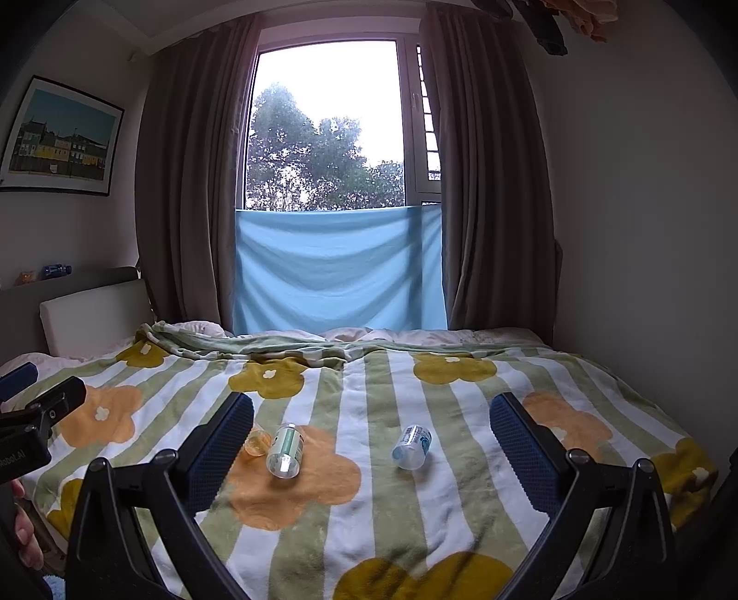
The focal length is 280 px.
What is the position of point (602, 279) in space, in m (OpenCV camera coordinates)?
(0.904, -0.140, 0.817)

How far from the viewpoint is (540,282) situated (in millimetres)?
1164

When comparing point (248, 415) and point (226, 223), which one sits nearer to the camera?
point (248, 415)

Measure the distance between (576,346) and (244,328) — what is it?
1.600 metres

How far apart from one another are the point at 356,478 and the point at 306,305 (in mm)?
1028

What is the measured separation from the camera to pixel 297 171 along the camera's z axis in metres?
1.275

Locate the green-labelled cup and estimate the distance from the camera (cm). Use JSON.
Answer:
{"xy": [285, 450], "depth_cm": 43.7}

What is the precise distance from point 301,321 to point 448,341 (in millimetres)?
714

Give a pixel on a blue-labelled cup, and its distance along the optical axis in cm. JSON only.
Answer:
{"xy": [412, 447], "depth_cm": 44.6}

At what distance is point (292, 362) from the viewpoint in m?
0.859

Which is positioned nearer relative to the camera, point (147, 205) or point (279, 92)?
point (147, 205)

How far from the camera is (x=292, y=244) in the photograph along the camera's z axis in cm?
130.8

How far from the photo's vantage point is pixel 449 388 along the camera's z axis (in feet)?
2.238

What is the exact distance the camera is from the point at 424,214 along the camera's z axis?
1300 millimetres

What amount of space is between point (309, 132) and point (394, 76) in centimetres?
58.2

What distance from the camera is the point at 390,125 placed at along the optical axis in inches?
48.51

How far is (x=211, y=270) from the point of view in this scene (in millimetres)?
1123

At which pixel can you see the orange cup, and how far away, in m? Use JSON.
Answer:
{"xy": [258, 442], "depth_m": 0.492}

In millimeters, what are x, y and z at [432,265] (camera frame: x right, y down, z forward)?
(310, -246, 1346)

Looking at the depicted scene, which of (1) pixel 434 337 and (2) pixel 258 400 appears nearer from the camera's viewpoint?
(2) pixel 258 400
